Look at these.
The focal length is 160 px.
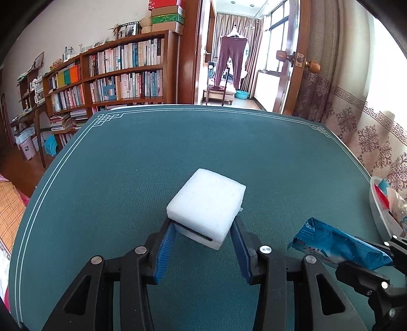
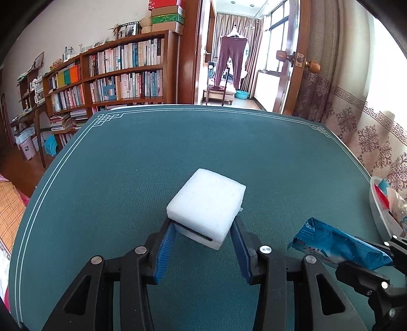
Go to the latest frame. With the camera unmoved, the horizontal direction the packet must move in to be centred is left.
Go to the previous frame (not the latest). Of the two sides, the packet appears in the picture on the right.
